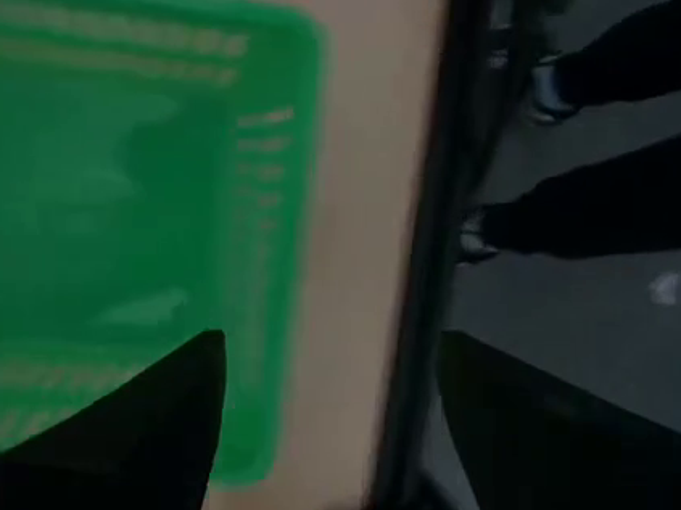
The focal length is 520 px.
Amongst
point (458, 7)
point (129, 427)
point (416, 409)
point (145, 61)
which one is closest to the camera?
point (129, 427)

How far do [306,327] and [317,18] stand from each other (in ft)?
0.331

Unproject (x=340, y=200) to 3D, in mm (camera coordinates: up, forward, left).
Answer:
(18, 177, 0)

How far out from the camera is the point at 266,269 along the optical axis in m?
0.173

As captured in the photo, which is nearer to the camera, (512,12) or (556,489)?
(556,489)

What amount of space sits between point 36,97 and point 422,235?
130 mm

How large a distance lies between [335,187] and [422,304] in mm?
54

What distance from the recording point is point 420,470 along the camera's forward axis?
206 millimetres

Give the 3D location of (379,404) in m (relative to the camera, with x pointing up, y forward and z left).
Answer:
(-0.056, 0.195, -0.014)

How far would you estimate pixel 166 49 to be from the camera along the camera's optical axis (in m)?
0.152

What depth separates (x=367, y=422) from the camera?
19.4 cm

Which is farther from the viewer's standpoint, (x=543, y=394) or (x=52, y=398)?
(x=52, y=398)

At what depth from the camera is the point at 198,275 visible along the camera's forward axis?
0.545 feet

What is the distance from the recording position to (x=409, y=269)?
0.189 meters

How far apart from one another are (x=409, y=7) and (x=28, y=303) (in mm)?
153

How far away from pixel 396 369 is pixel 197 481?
0.120 meters

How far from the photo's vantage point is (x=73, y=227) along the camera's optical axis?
0.151m

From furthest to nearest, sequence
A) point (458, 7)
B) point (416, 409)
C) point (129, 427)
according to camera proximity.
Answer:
point (416, 409) → point (458, 7) → point (129, 427)

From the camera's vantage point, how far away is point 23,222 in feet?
0.482

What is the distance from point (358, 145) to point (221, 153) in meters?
0.045

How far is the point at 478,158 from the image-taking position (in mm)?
186

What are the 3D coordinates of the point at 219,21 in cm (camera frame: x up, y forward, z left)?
(6.9, 15.3, 3.6)

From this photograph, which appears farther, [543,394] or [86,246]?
[86,246]
